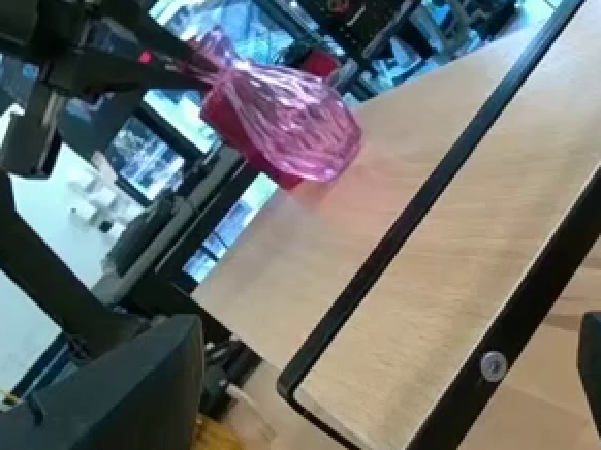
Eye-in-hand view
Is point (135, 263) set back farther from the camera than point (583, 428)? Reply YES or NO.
YES.
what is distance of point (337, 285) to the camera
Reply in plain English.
Point (337, 285) sits 0.280 meters from the camera.
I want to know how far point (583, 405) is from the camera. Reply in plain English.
The z-distance from the camera to point (583, 405) is 0.330 meters.
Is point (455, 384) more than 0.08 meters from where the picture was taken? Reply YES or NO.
YES.
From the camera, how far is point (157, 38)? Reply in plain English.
From the lens, point (157, 38) is about 0.406 meters away.
